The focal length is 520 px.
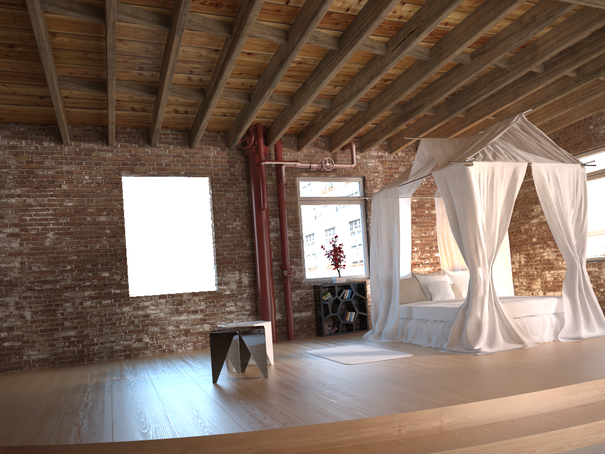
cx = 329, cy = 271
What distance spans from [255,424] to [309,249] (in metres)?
5.57

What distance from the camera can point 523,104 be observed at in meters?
7.94

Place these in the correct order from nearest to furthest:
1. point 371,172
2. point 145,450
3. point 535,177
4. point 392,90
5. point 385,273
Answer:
point 145,450 → point 535,177 → point 392,90 → point 385,273 → point 371,172

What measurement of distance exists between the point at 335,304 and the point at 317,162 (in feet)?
7.95

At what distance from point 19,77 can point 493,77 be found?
574 cm

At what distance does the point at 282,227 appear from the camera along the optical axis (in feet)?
27.2

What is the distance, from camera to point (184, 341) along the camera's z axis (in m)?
7.87

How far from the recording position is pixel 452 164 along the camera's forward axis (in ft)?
19.4

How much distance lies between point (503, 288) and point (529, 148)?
88.7 inches

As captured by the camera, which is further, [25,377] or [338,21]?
[25,377]

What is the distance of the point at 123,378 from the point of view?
575 cm

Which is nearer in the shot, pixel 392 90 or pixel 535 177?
pixel 535 177

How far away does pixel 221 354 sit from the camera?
4988 millimetres

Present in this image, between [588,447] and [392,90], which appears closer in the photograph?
[588,447]

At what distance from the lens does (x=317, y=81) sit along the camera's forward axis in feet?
20.6

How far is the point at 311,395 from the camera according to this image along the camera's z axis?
4.17m

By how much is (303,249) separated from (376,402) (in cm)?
523

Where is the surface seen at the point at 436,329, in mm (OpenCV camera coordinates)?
(1314, 698, 6336)

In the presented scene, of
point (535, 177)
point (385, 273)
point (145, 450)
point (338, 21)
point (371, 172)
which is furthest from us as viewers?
point (371, 172)

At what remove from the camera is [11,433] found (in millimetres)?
3648

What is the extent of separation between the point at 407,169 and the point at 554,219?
245 centimetres

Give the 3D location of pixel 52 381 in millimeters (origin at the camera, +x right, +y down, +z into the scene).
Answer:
(-3098, 1232, 5869)

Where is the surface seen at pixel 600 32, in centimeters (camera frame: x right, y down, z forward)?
(313, -276, 601)
